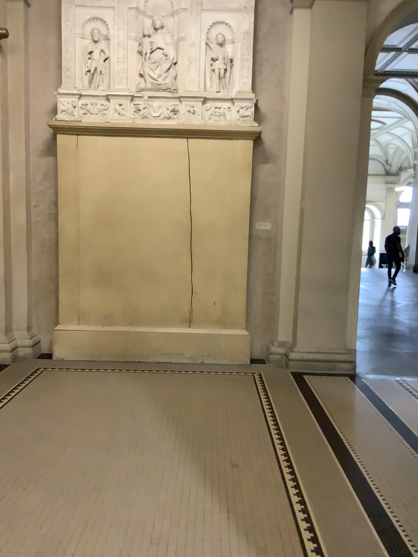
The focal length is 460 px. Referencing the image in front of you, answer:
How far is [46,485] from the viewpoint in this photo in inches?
108

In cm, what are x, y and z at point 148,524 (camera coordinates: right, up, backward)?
(-32, -133, -244)

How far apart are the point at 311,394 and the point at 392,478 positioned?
1.45 meters

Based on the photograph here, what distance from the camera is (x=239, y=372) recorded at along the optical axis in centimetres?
493

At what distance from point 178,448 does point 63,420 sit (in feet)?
3.31

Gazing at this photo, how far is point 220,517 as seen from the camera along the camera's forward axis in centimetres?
250

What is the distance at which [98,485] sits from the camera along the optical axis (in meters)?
2.77

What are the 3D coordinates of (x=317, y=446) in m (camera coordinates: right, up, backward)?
(0.79, -1.25, -3.32)

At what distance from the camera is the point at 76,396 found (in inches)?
163

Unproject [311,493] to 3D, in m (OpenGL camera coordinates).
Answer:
(0.61, -1.31, -2.73)

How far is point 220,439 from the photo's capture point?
3.40m

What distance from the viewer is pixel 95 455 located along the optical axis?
3.12 meters

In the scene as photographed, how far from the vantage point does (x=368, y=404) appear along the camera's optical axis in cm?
412

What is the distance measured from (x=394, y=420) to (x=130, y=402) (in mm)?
2209

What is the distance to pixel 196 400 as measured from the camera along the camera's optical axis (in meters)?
4.12
